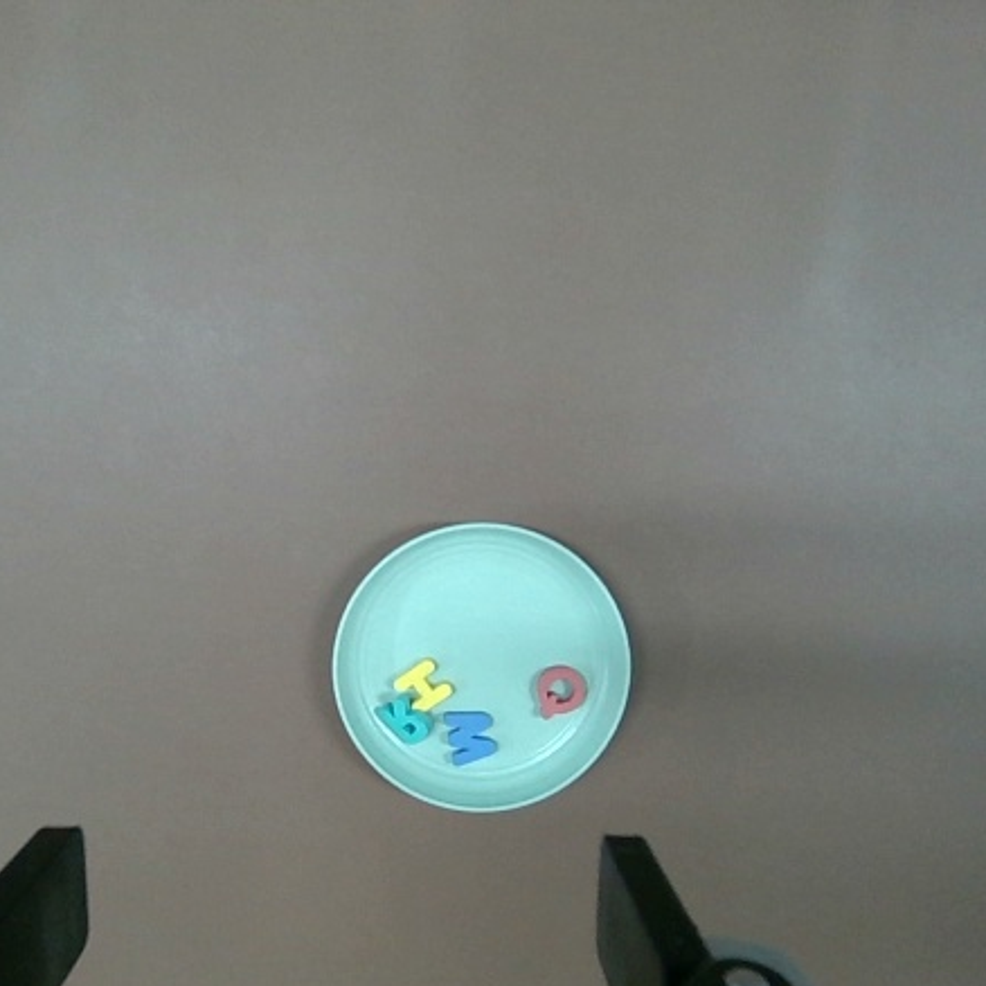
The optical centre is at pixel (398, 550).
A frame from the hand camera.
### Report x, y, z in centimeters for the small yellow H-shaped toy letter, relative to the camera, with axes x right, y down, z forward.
1.1, 9.1, 60.4

